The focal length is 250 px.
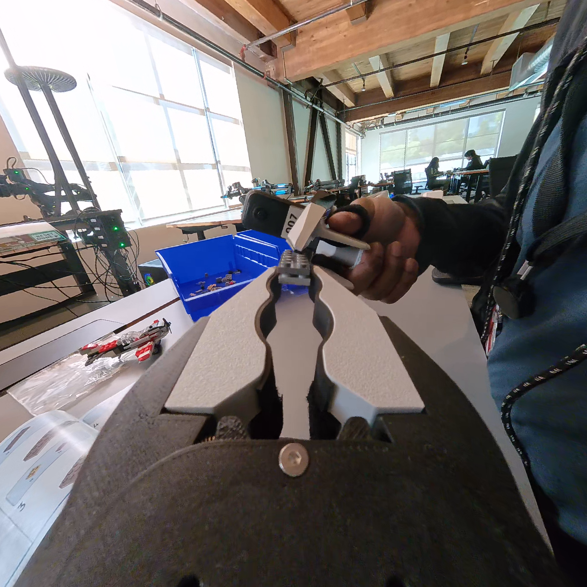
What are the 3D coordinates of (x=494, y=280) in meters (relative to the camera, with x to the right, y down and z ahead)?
(0.202, -0.013, 0.248)

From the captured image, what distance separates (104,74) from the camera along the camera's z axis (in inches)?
93.98

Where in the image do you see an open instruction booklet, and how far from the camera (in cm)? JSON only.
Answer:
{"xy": [38, 451], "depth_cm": 20.6}

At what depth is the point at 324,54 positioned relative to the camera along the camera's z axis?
415.9cm

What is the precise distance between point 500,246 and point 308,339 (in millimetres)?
284

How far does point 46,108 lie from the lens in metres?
1.998

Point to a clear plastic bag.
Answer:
(63, 381)

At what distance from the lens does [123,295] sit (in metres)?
1.670

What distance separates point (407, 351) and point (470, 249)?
314 millimetres

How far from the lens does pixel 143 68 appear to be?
2707mm

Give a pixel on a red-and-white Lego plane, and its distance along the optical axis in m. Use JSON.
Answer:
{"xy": [127, 344], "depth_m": 0.374}

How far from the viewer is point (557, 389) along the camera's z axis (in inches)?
6.89

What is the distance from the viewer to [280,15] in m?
3.754

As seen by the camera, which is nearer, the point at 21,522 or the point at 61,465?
the point at 21,522

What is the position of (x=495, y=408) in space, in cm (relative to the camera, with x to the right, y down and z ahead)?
(19.6, 11.2, 23.9)

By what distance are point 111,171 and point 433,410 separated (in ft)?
10.943

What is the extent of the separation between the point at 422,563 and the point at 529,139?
0.315 meters

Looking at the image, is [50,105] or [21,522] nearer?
[21,522]

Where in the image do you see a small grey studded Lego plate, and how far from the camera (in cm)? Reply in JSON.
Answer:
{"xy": [294, 270], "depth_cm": 12.1}

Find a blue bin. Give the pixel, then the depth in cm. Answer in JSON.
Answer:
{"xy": [203, 254], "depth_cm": 69.8}

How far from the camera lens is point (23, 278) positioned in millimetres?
1641

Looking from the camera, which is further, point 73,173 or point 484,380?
point 73,173
